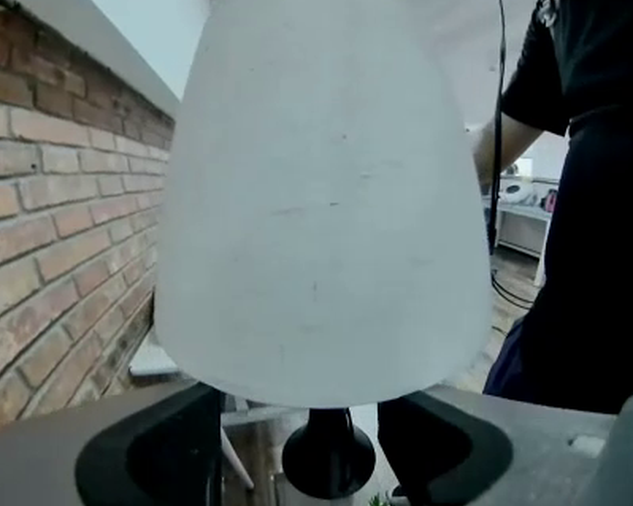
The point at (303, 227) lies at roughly 62 mm from the camera.
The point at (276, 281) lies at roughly 63 mm from the camera.
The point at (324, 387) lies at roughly 63 mm from the camera.
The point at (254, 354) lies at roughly 64 mm from the camera.
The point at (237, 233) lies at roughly 64 mm from the camera.
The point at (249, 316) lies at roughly 64 mm from the camera.
